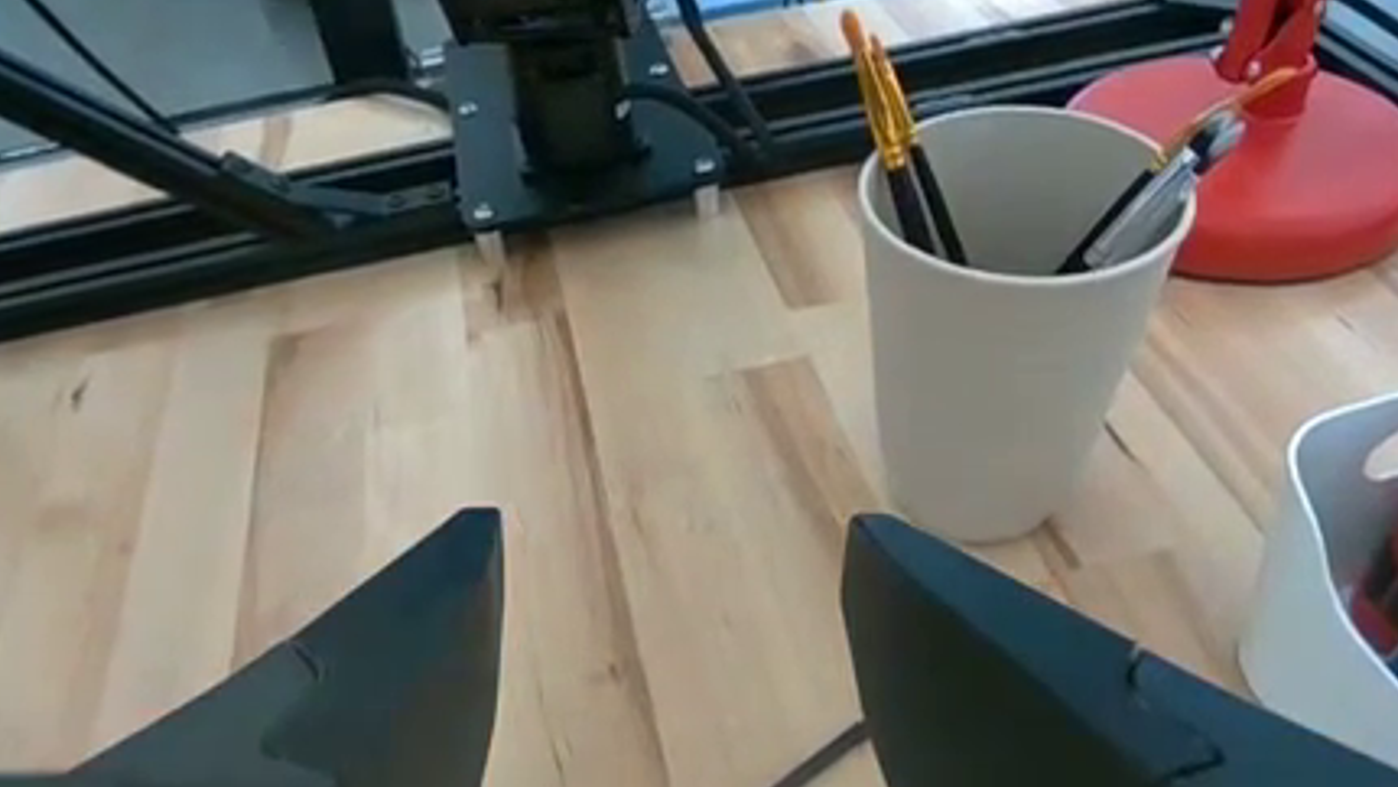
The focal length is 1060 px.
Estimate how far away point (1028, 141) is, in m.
0.312
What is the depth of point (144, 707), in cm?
35.4
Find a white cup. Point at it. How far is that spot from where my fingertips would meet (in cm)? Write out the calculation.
Where the fingertips would meet: at (691, 598), depth: about 10.9 cm
White cup: at (1006, 339), depth: about 27.9 cm
Forward = object depth - fingertip depth = 27.9 - 10.9 = 17.0 cm
Right of the fingertips: about 10.0 cm
Down from the fingertips: about -3.9 cm
Total distance = sqrt(forward^2 + right^2 + down^2) = sqrt(17.0^2 + 10.0^2 + (-3.9)^2) = 20.1 cm
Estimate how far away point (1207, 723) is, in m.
0.063
